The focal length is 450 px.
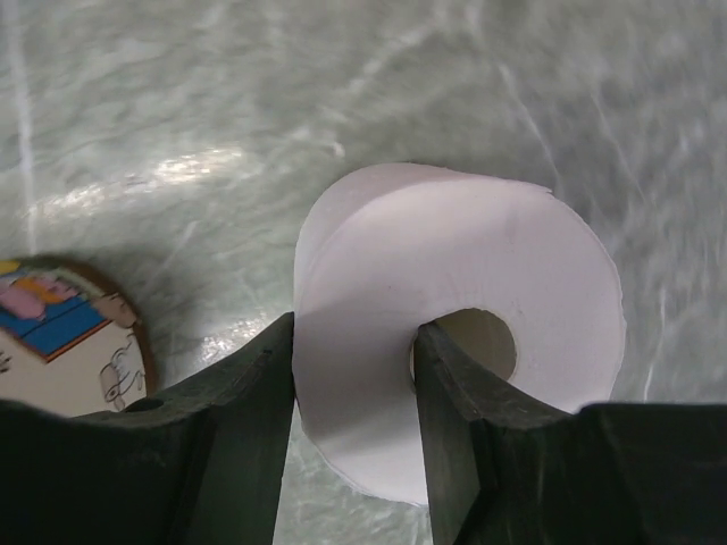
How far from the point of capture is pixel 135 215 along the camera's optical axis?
22.9 centimetres

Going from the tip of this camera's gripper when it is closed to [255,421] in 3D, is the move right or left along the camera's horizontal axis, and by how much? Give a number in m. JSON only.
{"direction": "left", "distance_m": 0.018}

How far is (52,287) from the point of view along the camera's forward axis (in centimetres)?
19.9

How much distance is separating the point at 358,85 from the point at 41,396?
0.186m

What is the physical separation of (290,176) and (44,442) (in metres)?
0.200

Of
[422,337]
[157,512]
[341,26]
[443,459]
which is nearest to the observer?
[157,512]

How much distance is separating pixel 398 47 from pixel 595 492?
22.0 centimetres

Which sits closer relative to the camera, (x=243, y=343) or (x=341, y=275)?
(x=341, y=275)

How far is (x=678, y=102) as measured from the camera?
226 mm

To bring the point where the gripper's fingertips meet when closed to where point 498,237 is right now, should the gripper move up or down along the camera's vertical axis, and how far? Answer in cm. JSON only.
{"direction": "up", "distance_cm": 2.8}

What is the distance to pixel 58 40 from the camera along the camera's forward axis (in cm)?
20.8

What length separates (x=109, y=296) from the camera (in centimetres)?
22.3

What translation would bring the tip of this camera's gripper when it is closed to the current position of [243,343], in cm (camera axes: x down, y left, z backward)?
(2.2, 6.6, -9.9)

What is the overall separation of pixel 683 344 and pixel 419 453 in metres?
0.204

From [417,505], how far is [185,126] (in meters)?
0.257

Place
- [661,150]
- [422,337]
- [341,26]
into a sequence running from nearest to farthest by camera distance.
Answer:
[422,337], [341,26], [661,150]

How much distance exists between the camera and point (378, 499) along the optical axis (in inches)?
10.92

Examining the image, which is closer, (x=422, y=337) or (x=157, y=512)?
(x=157, y=512)

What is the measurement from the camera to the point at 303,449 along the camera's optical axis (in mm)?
267

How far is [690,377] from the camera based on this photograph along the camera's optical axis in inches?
10.44

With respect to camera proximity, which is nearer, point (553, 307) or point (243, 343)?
point (553, 307)

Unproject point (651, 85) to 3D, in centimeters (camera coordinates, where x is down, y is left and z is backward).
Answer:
(-9.3, -14.1, -22.3)

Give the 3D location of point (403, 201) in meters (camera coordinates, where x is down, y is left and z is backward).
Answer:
(-0.019, -0.009, -0.121)

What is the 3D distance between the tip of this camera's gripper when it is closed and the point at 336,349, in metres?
0.022

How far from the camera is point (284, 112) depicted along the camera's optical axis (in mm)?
220

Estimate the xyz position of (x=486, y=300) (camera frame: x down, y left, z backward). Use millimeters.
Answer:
(9, -34, -132)

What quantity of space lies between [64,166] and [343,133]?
14.1 cm
